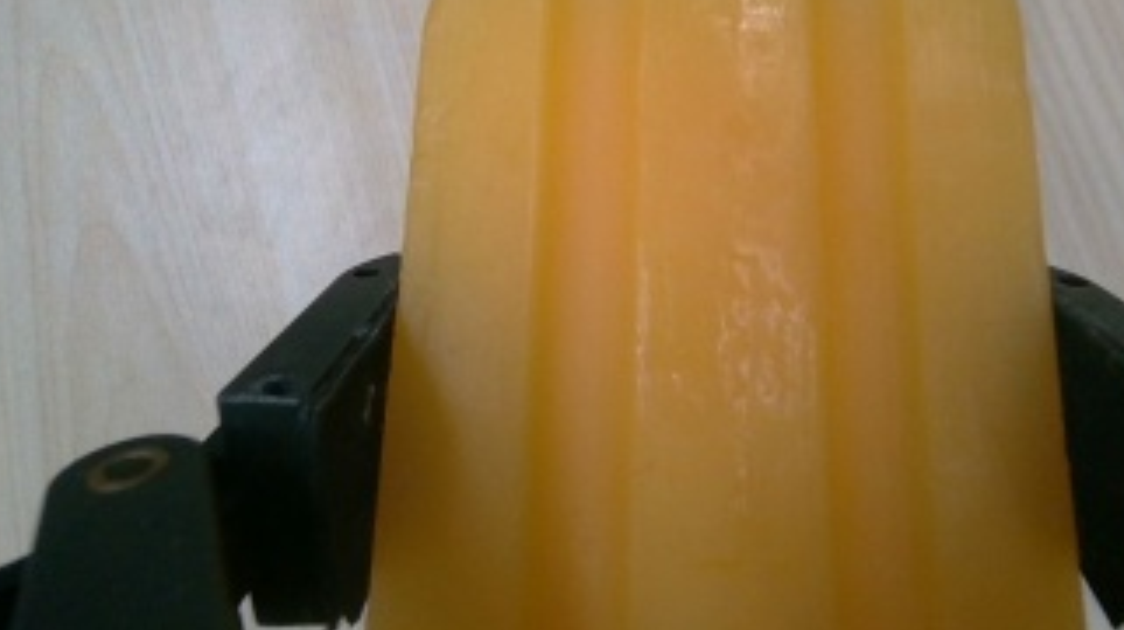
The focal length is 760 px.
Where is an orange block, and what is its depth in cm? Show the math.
Position in the image: (719, 309)
Endpoints: (400, 295), (1048, 295)
Span in pixels = 1048 - 400 = 648 px
Real span ~ 6.6 cm
Depth = focal length * real span / span in pixels = 760 * 6.6 / 648 = 7.7 cm
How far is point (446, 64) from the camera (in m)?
0.081
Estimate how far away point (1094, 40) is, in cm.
18.9
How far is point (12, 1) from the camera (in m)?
0.182
